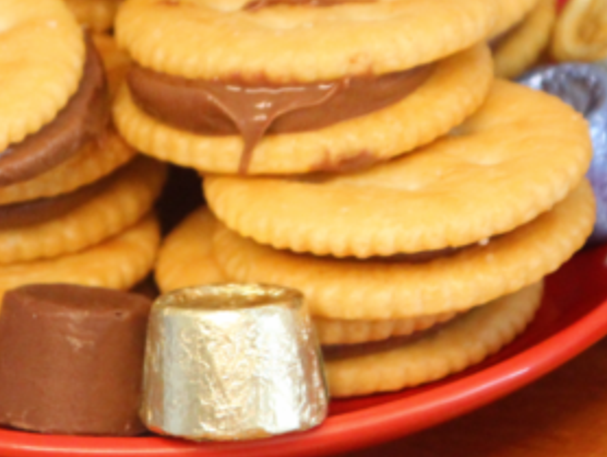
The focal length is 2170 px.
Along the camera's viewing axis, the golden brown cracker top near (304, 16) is 26.7 centimetres out.
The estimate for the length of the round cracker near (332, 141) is 4.2 centimetres.
